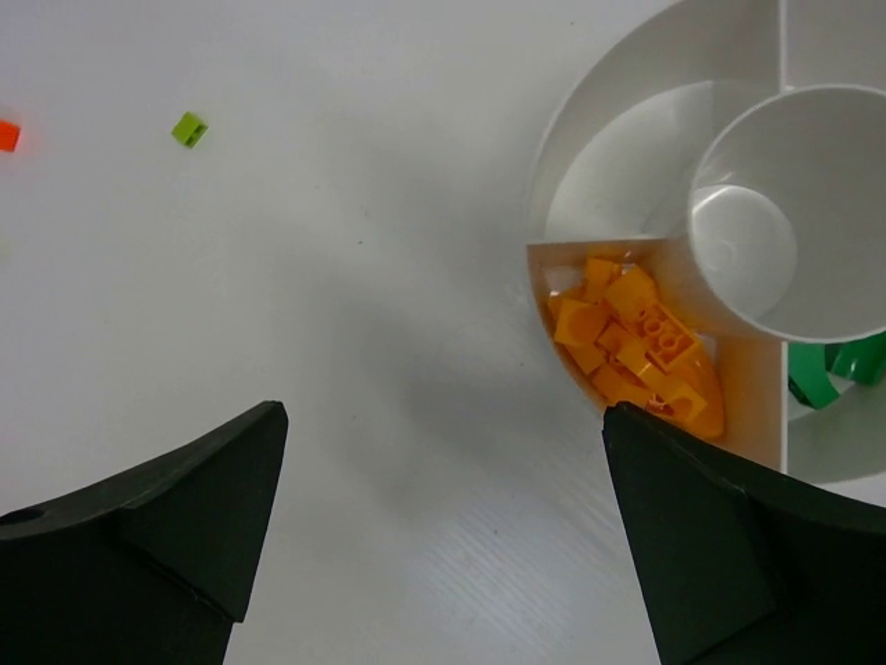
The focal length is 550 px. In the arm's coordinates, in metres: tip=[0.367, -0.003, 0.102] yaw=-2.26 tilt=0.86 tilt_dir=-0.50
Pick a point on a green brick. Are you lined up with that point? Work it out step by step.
Green brick: at (191, 128)
Going straight down, the gripper lands at: (497, 380)
Offset right in the picture ≈ -0.161 m
Offset up in the picture ≈ 0.133 m
Picture right, in the arm's axes = (cos(yaw), sin(yaw)) = (cos(-2.26), sin(-2.26)) = (-0.636, -0.772)
Picture up, in the arm's axes = (-sin(yaw), cos(yaw)) = (0.772, -0.636)
Move = offset right × picture right + offset up × picture up = -0.161 × (-0.636, -0.772) + 0.133 × (0.772, -0.636) = (0.205, 0.040) m
Goal = tip + move = (0.367, -0.003) + (0.205, 0.040) = (0.572, 0.037) m
Distance to move = √(0.205² + 0.040²) = 0.209 m
Lined up (within 0.02 m)? 0.209 ≥ 0.02, so no
